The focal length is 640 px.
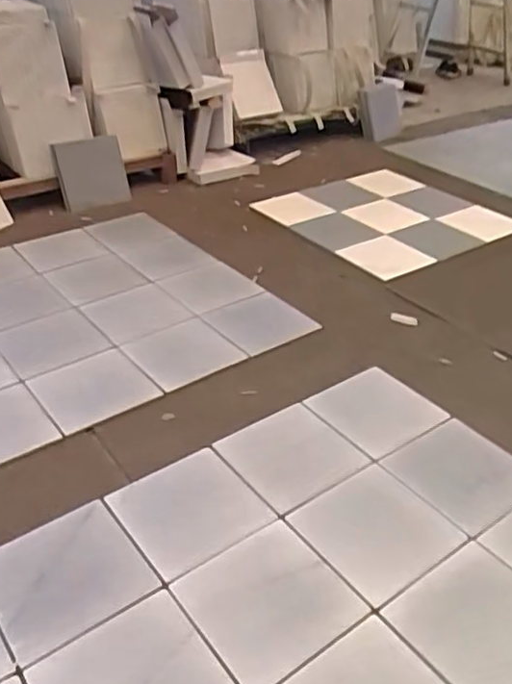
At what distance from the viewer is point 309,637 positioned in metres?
1.277

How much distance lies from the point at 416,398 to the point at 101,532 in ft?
3.279

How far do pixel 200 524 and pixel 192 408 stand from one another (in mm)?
447

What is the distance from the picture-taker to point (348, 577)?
1.394 m

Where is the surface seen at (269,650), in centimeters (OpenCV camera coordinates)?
(2.8, 61.1, 125.5)

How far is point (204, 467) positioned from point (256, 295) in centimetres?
96.8

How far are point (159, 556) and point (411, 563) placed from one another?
1.857 feet

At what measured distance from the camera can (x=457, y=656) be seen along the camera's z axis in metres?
1.235

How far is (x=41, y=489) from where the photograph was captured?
1.669m

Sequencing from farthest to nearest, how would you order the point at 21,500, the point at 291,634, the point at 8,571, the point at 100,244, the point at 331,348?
1. the point at 100,244
2. the point at 331,348
3. the point at 21,500
4. the point at 8,571
5. the point at 291,634

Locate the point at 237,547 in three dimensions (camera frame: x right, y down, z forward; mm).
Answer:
(-43, 476, 1473)

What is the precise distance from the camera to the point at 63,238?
9.234 ft

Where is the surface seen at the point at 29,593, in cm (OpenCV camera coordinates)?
(-48.4, 53.7, 137.0)

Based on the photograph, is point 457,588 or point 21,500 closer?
point 457,588

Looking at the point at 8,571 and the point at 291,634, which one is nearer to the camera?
the point at 291,634

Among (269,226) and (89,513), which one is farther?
(269,226)

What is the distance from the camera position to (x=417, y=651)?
1249mm

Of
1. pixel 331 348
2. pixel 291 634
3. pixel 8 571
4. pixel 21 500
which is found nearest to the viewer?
pixel 291 634

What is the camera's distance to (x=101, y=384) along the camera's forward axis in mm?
2009

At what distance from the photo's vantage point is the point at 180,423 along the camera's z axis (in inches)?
72.74

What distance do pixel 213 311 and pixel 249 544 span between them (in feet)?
3.631

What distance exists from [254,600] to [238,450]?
451 mm

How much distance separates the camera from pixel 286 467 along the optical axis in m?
1.689
